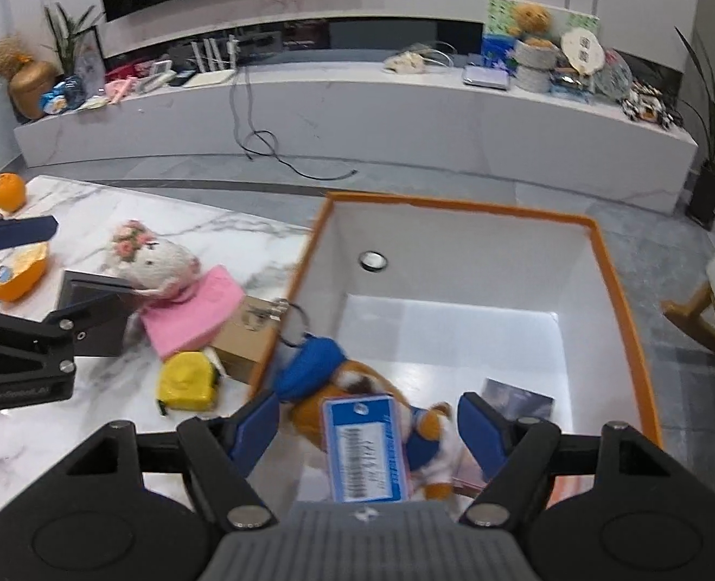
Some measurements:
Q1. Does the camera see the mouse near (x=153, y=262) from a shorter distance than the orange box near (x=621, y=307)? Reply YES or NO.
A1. NO

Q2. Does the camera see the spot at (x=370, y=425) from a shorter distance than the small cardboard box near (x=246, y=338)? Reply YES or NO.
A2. YES

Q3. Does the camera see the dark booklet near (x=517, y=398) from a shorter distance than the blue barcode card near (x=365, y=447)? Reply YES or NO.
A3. NO

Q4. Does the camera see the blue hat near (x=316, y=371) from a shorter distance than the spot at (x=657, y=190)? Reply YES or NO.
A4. YES

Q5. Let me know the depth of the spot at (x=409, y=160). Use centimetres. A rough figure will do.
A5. about 129 cm

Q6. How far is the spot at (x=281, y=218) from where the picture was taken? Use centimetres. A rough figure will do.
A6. about 115 cm

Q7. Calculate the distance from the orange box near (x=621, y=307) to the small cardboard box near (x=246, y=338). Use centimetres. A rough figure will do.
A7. about 26 cm

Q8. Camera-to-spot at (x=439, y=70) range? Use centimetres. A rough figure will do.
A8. about 119 cm

